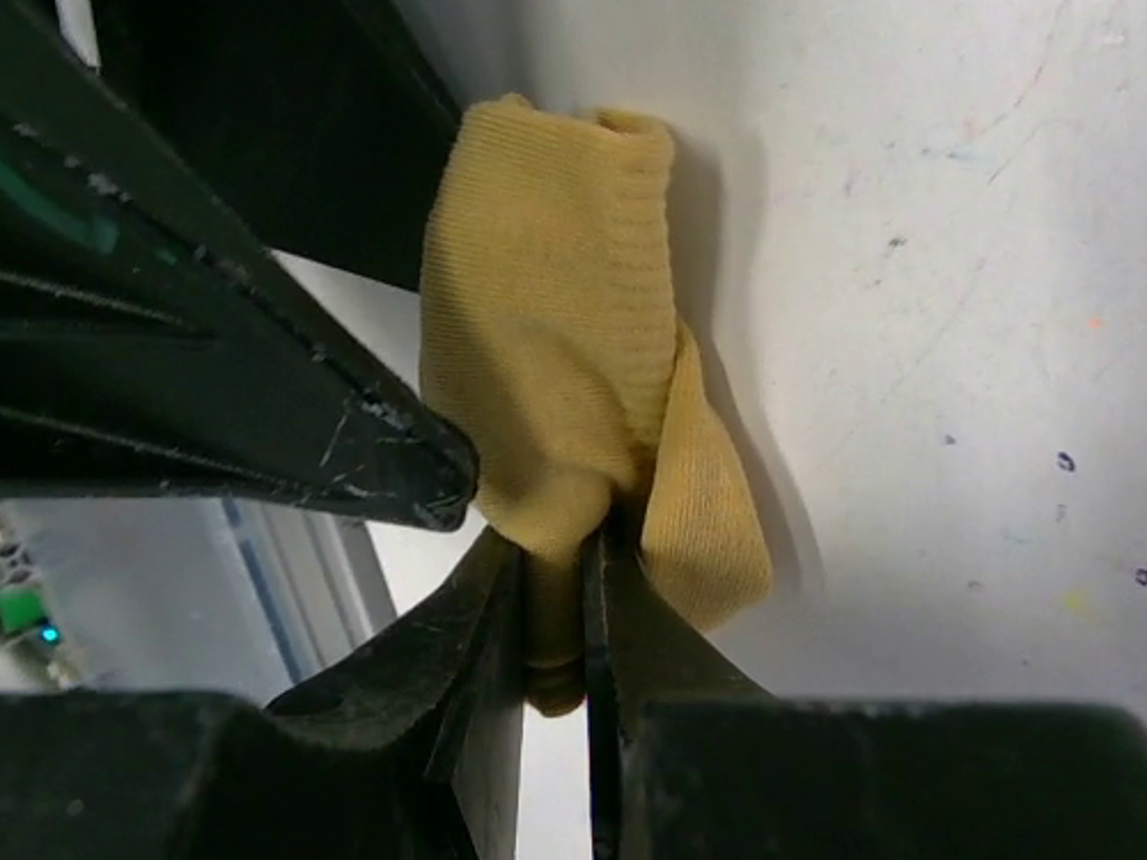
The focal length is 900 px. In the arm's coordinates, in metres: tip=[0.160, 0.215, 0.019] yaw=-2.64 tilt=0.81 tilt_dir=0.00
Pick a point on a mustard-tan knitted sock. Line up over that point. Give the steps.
Mustard-tan knitted sock: pixel (560, 356)
Where the gripper would land: (608, 501)
Gap right in the picture ≈ 0.011 m (measured in the arm's xy plane; from this camera angle, the point appears left of the landing spot)
Gap up in the picture ≈ 0.039 m
Picture right, in the arm's axes = (cos(yaw), sin(yaw)) = (cos(-2.64), sin(-2.64)) = (-0.877, -0.481)
Picture up, in the arm's axes = (-sin(yaw), cos(yaw)) = (0.481, -0.877)
Move = gap right × picture right + gap up × picture up = 0.011 × (-0.877, -0.481) + 0.039 × (0.481, -0.877) = (0.009, -0.039) m
New position = tip + move = (0.160, 0.215) + (0.009, -0.039) = (0.169, 0.176) m
Length of the move = √(0.009² + (-0.039)²) = 0.040 m
Lined up already (within 0.02 m)? 0.040 ≥ 0.02, so no
